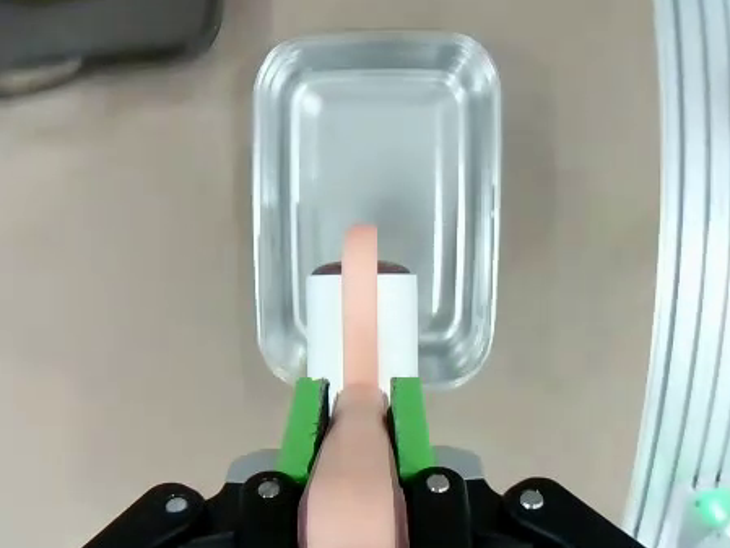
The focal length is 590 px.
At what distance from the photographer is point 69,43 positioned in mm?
345

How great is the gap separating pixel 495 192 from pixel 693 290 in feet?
1.073

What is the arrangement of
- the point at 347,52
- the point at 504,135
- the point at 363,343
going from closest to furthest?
the point at 363,343
the point at 347,52
the point at 504,135

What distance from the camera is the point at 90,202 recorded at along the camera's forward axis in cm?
36.5

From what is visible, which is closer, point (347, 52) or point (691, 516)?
point (347, 52)

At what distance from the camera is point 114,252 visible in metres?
0.369

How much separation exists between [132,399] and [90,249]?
0.108 metres

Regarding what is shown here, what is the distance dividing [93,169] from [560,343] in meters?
0.327

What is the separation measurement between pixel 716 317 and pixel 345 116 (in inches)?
16.64

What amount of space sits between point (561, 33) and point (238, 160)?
218mm

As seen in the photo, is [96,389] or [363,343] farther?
[96,389]

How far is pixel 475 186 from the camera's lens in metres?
0.309

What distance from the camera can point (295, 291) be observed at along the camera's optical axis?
317mm

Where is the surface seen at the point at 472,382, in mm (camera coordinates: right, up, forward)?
(69, -70, 372)

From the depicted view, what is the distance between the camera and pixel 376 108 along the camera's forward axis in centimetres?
31.0

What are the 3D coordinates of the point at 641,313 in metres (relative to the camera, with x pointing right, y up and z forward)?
(0.182, -0.026, 0.360)

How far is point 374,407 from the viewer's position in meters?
0.145

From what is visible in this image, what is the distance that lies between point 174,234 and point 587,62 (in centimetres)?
28.5

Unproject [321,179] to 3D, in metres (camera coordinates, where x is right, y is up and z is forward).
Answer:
(-0.023, 0.050, 0.312)

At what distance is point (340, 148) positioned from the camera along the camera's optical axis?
312mm

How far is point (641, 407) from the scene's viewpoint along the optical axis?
1.212ft

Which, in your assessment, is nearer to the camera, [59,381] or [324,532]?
[324,532]

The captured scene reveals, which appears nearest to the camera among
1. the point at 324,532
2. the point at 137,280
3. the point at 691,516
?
the point at 324,532
